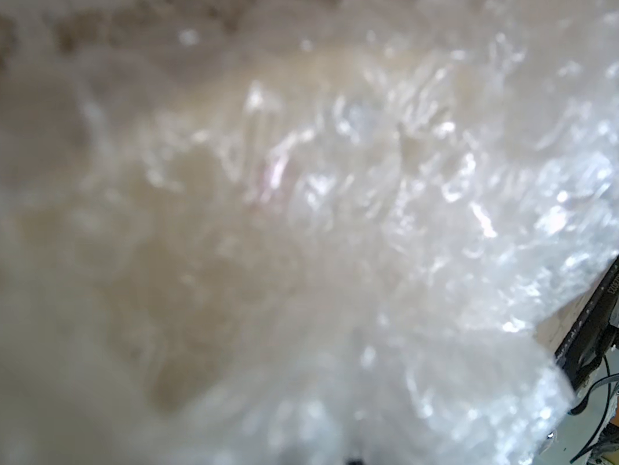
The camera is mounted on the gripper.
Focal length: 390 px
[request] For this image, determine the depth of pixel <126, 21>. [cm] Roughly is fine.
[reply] 5
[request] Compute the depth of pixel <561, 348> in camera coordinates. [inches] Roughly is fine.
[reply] 11
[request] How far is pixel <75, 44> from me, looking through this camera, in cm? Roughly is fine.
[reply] 5
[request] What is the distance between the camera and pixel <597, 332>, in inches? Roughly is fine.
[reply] 12
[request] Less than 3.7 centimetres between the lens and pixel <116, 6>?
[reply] No.
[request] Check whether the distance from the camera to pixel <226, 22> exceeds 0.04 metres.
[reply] Yes.
